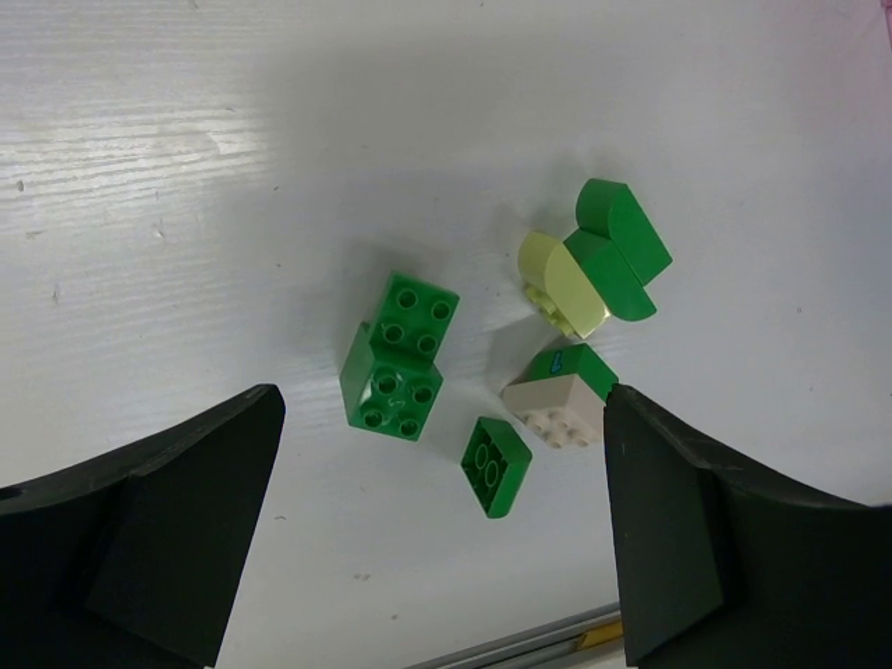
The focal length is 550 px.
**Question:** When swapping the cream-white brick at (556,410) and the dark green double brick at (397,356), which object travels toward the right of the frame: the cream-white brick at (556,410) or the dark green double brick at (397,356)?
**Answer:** the dark green double brick

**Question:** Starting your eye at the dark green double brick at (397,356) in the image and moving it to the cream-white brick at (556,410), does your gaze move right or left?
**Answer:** right

